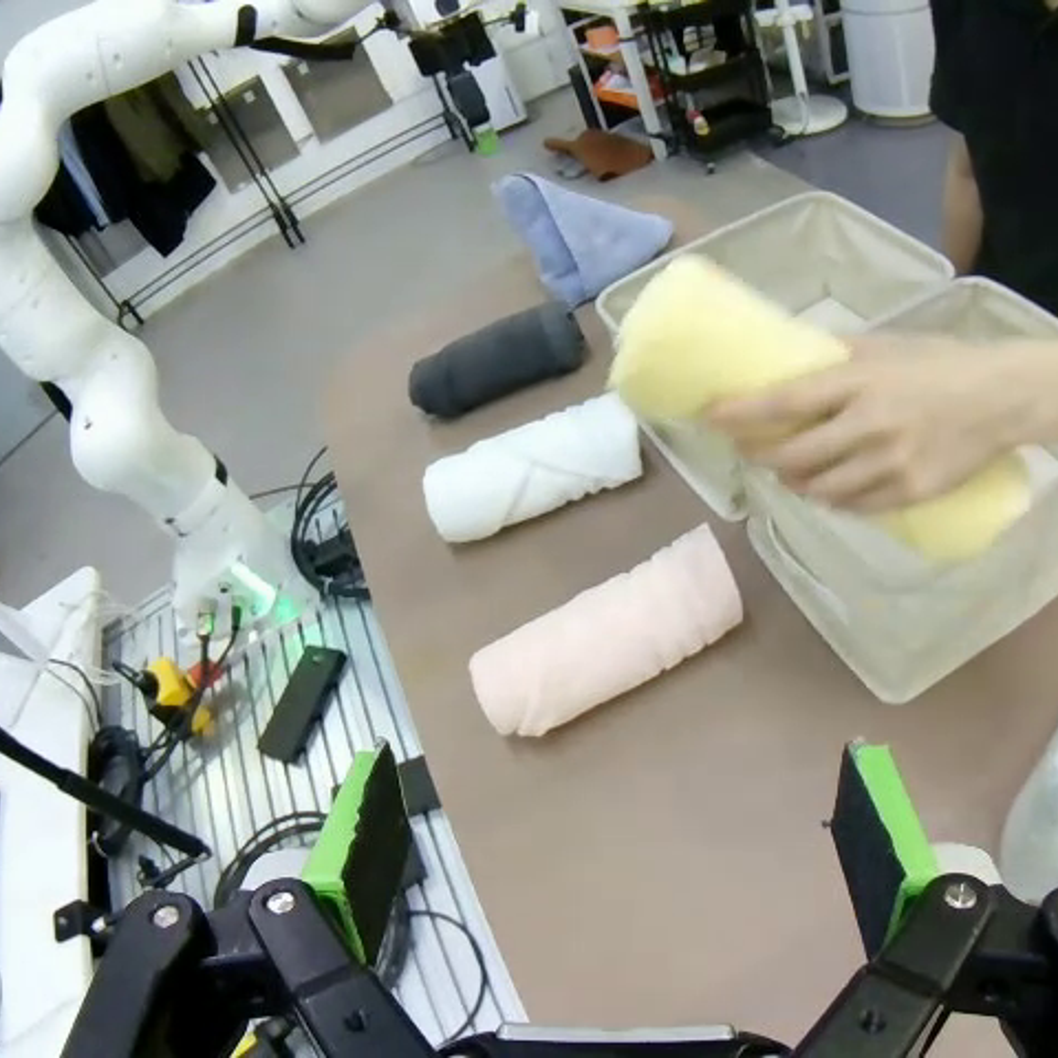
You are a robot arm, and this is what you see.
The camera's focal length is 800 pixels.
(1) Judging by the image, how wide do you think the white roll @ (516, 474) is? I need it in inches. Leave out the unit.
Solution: 3.3
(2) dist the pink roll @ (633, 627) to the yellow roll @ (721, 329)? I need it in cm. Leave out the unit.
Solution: 28.2
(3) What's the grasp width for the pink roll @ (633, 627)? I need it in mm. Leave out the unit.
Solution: 80
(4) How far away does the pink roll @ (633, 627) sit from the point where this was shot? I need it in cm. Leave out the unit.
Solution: 59.1
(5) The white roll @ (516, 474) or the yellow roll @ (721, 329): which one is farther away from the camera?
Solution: white roll
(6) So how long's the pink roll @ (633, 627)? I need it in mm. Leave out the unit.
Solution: 212
